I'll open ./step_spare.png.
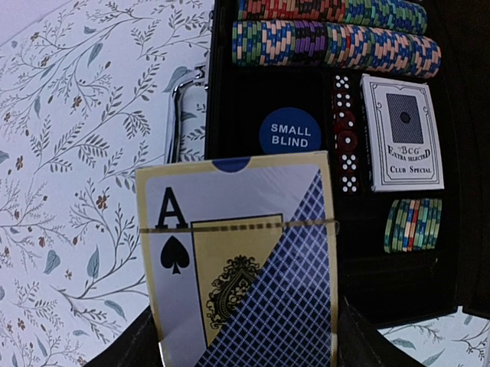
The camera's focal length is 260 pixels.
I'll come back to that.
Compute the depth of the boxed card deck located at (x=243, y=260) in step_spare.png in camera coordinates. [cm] 7.8 centimetres.
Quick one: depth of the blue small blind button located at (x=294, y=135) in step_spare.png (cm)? 19.4 centimetres.
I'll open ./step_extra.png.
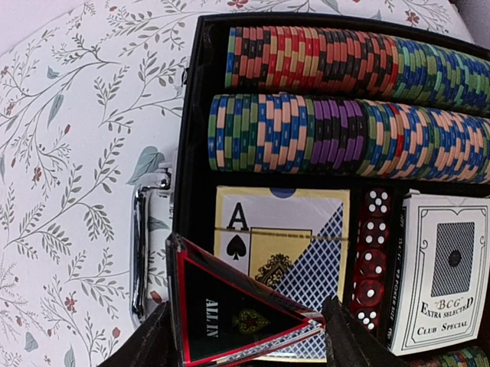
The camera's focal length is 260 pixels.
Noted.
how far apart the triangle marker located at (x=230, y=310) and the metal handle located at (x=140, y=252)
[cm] 8.5 centimetres.
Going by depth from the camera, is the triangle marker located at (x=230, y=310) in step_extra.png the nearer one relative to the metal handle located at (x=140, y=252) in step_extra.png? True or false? True.
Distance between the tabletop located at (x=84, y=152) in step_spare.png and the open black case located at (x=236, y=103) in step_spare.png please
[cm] 15.4 centimetres.
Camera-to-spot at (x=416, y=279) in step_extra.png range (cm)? 10.9 centimetres.
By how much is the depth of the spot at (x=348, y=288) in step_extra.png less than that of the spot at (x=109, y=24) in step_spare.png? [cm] 11.8 centimetres.
